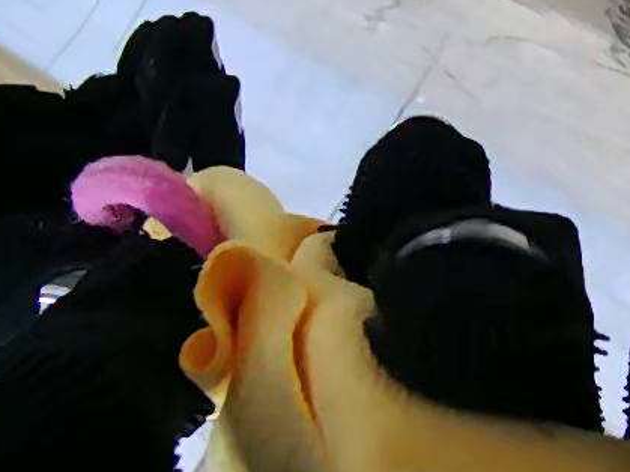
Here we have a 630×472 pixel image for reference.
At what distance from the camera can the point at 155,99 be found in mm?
200

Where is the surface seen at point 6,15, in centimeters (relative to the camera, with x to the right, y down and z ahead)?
(-27.8, -20.7, 86.0)

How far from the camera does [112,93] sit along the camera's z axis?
0.707 ft

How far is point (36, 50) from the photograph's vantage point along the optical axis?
2.738 ft

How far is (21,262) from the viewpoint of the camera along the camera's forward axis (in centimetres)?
14.4

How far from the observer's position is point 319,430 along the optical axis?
7.7 cm

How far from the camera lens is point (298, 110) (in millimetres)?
665

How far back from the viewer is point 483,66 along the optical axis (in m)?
0.294

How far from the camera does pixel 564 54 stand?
0.216 meters

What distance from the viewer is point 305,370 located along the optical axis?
0.267 feet
